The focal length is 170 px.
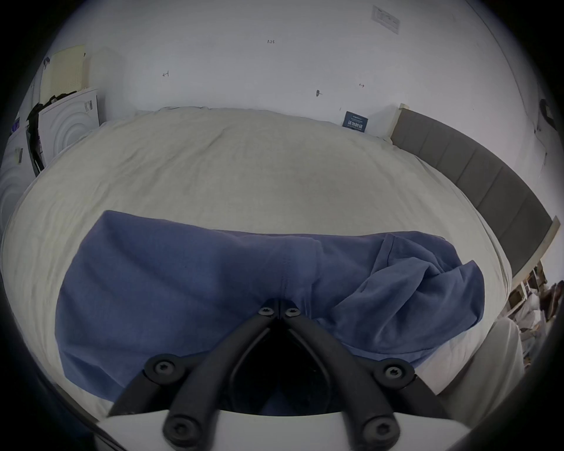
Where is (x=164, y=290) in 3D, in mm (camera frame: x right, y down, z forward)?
(-86, 47, 97)

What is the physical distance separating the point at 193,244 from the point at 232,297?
1.86 inches

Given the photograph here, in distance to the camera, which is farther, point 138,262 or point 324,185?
point 324,185

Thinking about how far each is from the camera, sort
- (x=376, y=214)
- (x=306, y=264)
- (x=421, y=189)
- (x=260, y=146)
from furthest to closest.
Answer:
(x=421, y=189) → (x=260, y=146) → (x=376, y=214) → (x=306, y=264)

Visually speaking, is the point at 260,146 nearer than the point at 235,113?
Yes

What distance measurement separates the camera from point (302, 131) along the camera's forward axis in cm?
48.2

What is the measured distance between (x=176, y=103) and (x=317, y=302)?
1267 mm

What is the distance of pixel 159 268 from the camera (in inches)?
3.95

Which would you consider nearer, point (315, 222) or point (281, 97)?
point (315, 222)

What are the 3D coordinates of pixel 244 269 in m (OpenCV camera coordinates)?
(-0.026, 0.030, 0.110)

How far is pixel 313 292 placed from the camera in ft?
0.405

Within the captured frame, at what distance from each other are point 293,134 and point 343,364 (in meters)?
0.495

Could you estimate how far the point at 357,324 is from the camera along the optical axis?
3.94 inches

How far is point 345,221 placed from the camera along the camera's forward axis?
0.205m

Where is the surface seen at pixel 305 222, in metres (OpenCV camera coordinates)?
(0.026, -0.005, 0.190)

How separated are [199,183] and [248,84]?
37.68 inches

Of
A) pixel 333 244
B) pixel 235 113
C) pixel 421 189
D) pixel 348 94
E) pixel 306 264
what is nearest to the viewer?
pixel 306 264

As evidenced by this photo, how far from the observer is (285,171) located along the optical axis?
0.261 meters

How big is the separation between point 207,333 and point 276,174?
22.3cm

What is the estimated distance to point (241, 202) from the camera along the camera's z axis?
19.0 centimetres

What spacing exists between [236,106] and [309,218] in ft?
3.326

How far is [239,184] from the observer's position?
214 millimetres

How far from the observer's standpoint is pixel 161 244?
0.340 feet
